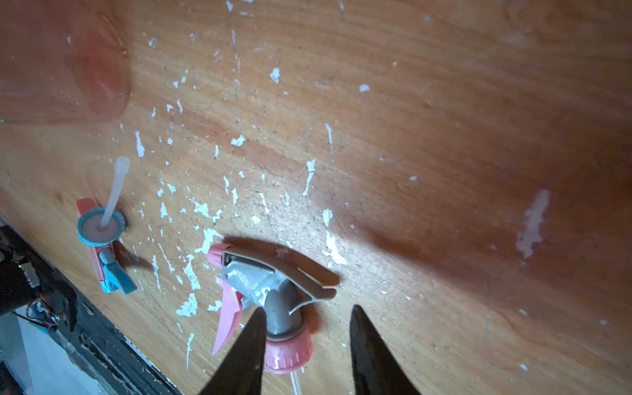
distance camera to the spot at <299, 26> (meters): 0.11
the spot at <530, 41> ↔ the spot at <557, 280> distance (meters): 0.09
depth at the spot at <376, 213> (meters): 0.12
